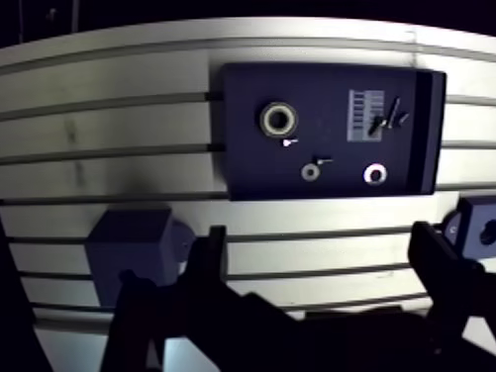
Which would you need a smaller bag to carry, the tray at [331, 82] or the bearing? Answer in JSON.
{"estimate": "the bearing"}
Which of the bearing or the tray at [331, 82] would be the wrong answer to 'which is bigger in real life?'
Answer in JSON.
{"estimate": "the bearing"}
